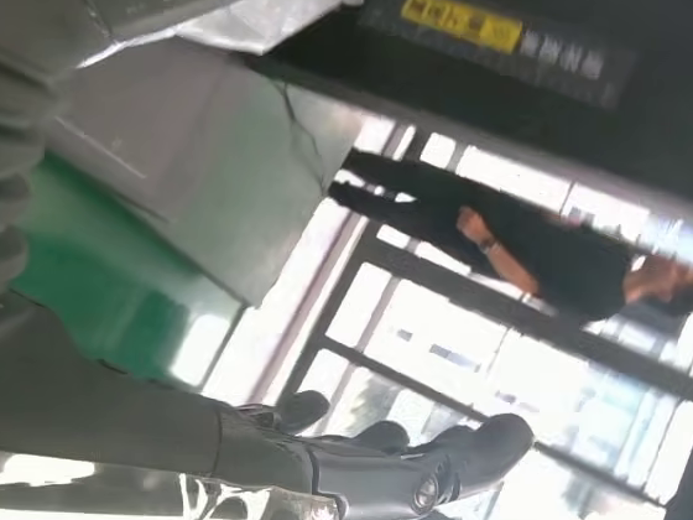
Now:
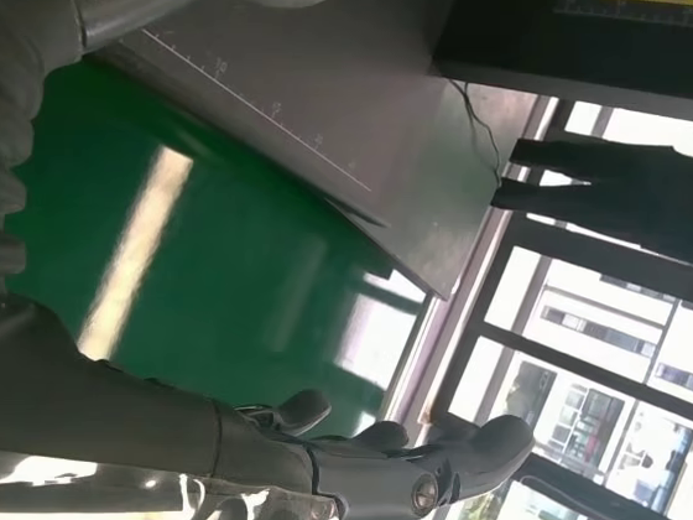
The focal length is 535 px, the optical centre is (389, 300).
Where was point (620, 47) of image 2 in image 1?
[419, 70]
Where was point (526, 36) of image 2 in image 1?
[333, 43]
